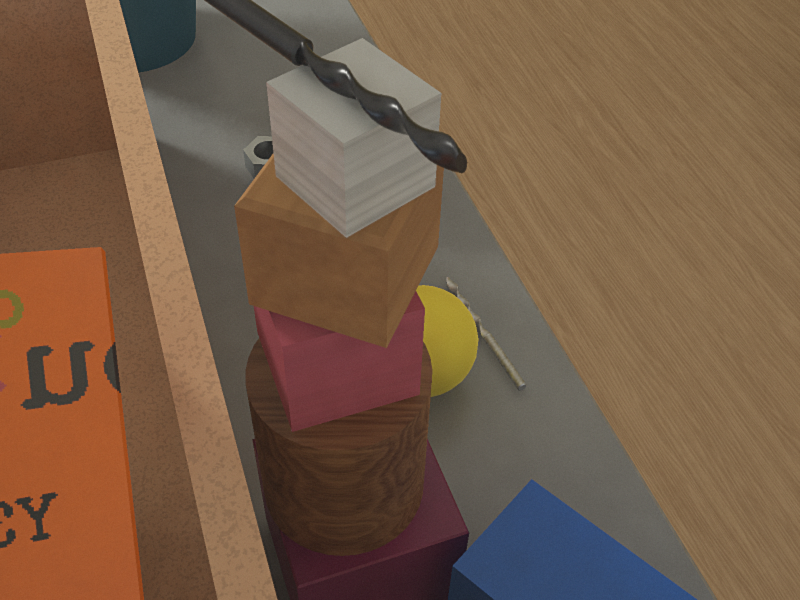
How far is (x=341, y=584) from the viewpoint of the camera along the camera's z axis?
0.820ft

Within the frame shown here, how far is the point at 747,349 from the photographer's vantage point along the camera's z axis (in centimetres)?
128.7

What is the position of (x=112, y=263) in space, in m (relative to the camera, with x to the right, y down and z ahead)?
(-0.116, -0.015, 0.378)

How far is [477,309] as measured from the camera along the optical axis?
370 millimetres

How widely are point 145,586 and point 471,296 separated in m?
0.164

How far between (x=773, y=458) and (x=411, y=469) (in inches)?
41.68

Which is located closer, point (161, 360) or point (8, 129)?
point (161, 360)

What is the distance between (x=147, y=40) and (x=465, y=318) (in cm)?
23.6

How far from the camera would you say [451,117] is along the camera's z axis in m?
1.610

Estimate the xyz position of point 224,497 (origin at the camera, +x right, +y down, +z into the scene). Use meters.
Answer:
(-0.033, 0.038, 0.179)

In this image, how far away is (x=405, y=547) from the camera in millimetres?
250

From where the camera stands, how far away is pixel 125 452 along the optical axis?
17.2 cm

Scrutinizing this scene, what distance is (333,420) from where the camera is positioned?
0.215 m

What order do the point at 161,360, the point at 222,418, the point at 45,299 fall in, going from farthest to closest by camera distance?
the point at 161,360 → the point at 222,418 → the point at 45,299

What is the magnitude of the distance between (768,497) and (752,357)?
21.7cm

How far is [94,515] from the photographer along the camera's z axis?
0.168 meters

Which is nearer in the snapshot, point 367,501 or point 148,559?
point 367,501
